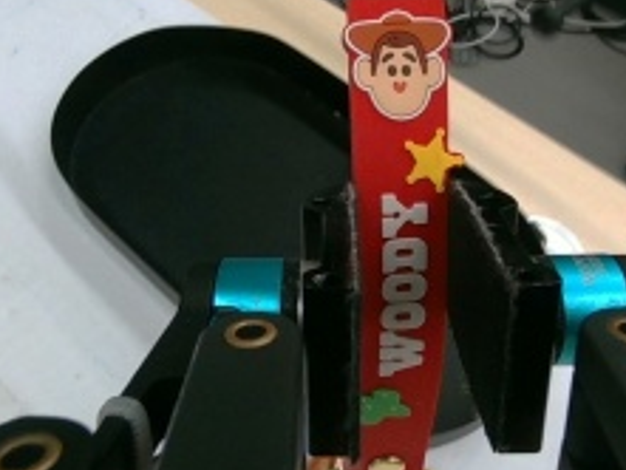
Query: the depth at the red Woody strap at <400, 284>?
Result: 10.2 centimeters
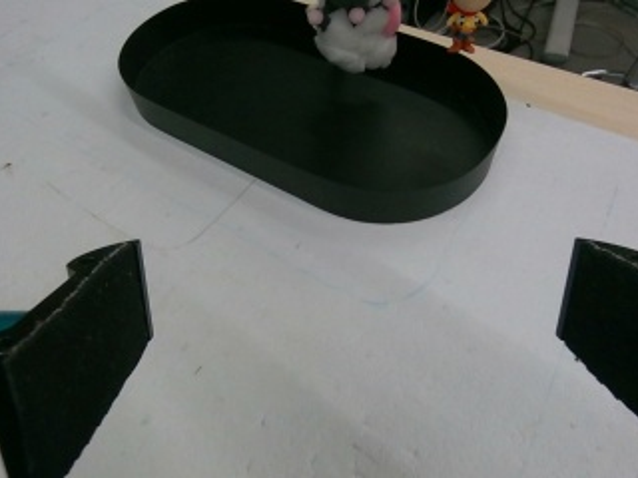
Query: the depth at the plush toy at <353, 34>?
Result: 27.5 centimeters
